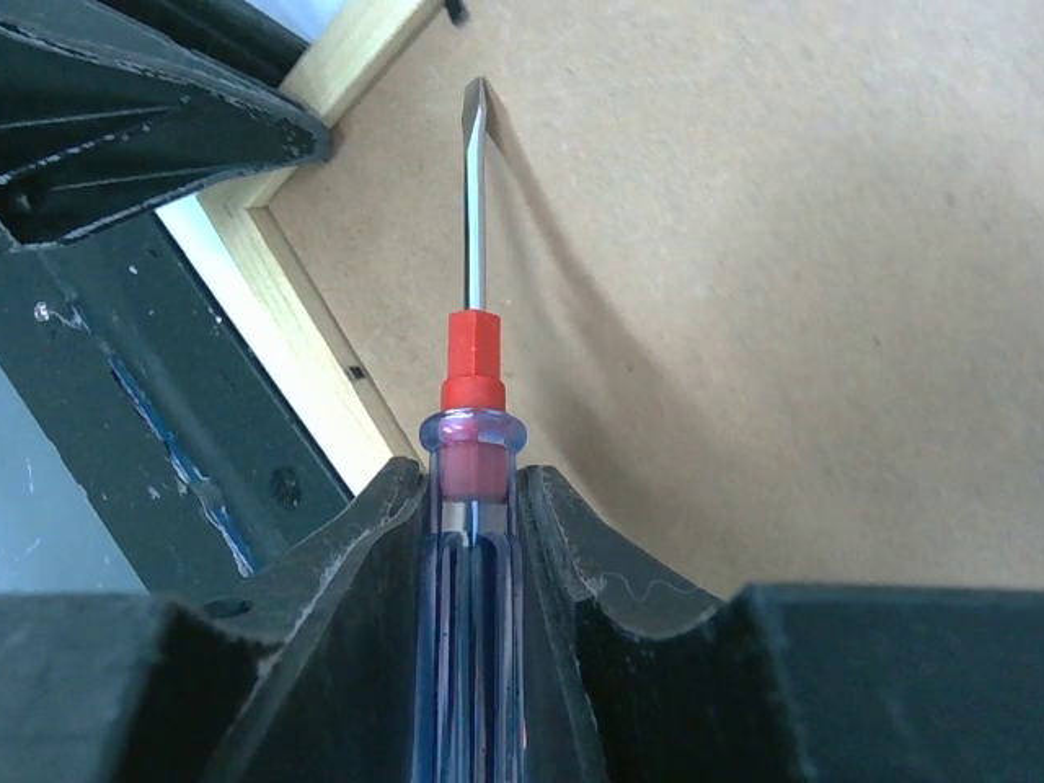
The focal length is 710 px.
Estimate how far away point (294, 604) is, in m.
0.075
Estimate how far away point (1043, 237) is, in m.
0.125
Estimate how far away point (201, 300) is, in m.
0.247
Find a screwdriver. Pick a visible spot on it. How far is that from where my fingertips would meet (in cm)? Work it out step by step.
Where the fingertips would meet: at (471, 477), depth: about 14.9 cm
Screwdriver: at (468, 667), depth: about 11.0 cm
Ahead = object depth - fingertip depth = 11.0 - 14.9 = -3.9 cm
Right of the fingertips: about 0.0 cm
Down from the fingertips: about 2.5 cm
Straight-line distance = sqrt(ahead^2 + right^2 + down^2) = sqrt((-3.9)^2 + 0.0^2 + 2.5^2) = 4.6 cm
